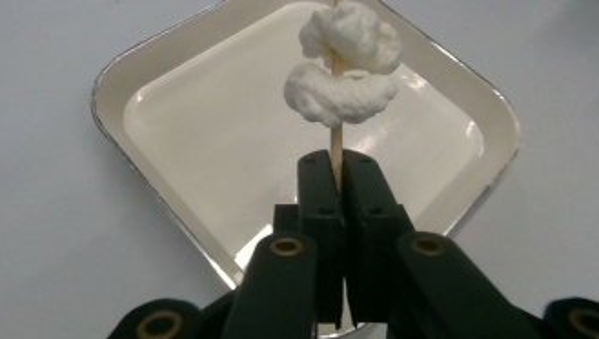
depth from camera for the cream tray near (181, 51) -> Approximately 18.9 cm.
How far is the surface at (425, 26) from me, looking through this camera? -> Approximately 23.1 cm.
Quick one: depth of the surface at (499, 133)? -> Approximately 18.7 cm.
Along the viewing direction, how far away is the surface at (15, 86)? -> Approximately 17.9 cm.
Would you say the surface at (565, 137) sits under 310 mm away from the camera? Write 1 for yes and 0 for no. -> 1
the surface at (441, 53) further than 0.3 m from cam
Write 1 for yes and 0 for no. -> 0
